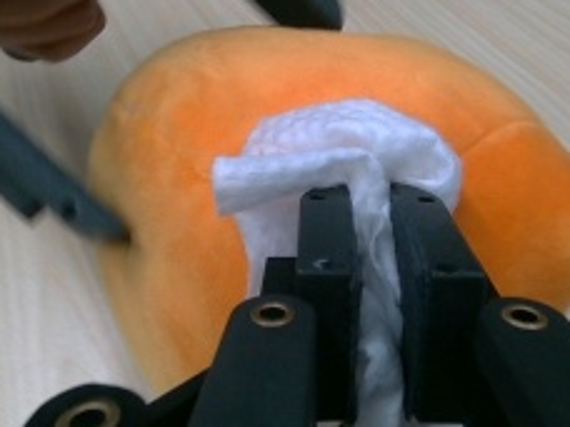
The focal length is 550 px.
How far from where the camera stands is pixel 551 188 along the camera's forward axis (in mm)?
103

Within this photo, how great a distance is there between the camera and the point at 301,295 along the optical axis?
73 mm

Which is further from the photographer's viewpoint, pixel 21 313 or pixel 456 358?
pixel 21 313

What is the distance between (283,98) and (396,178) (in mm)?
30

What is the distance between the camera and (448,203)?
101 millimetres

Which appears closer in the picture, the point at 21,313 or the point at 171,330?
the point at 171,330

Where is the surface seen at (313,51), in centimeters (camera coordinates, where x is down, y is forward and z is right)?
(-3.8, 12.4, 0.7)

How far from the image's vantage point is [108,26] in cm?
32.3

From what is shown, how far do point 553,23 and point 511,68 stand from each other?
5.2cm

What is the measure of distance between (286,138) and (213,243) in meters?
0.024

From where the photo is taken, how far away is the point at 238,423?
5.2 cm

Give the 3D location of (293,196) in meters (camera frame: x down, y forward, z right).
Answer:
(-0.003, 0.098, 0.002)

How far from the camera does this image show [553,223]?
10.3cm

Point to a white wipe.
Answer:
(346, 156)

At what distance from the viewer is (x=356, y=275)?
0.078 m

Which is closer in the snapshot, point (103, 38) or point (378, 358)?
point (378, 358)

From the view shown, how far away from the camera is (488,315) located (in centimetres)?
6.7

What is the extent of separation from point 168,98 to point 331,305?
0.227ft
